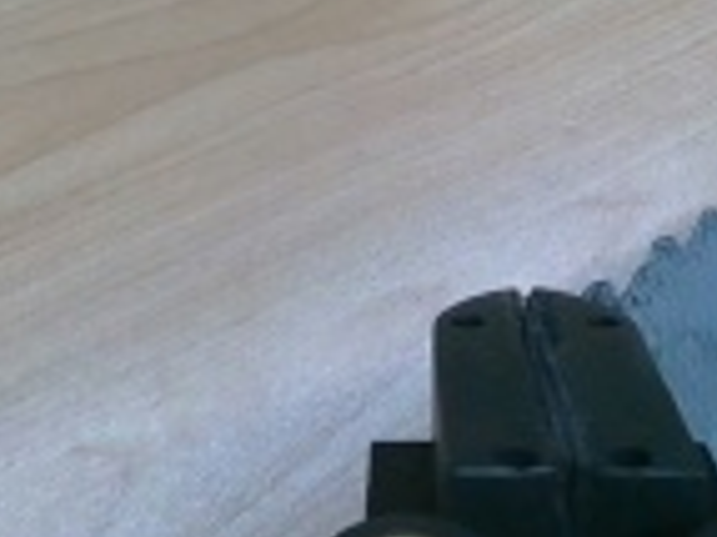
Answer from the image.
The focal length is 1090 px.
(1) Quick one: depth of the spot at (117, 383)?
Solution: 15.4 centimeters
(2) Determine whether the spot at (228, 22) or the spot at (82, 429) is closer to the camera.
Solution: the spot at (82, 429)
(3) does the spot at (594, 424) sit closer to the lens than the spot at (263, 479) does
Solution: yes
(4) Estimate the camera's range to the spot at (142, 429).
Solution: 15.1 centimeters
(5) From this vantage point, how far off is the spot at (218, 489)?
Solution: 14.7 centimeters
